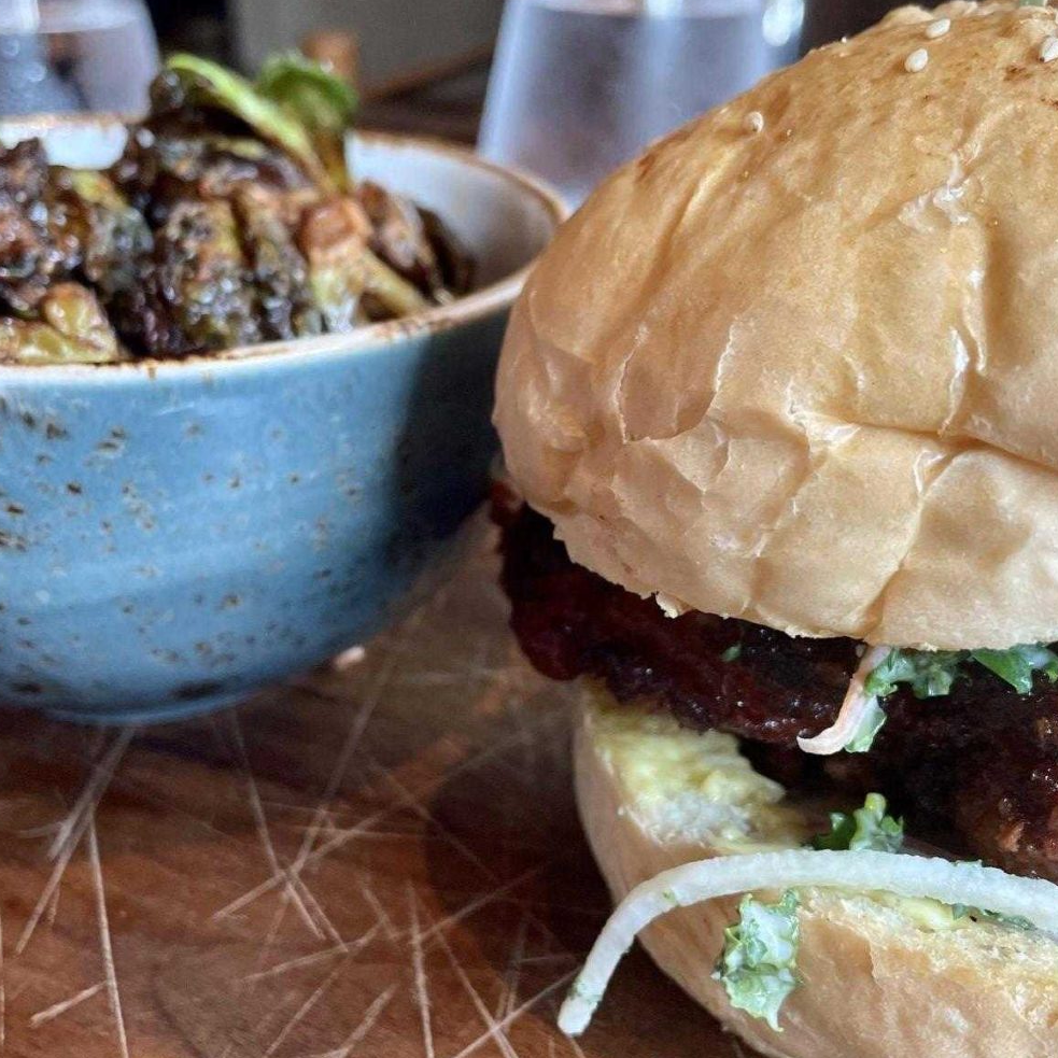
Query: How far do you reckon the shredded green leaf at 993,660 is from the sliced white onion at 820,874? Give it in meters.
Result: 0.033 m
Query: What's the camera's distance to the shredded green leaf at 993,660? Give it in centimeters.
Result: 22.7 cm
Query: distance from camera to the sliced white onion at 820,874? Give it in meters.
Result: 0.232 m
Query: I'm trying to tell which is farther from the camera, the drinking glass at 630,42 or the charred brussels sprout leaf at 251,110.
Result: The drinking glass
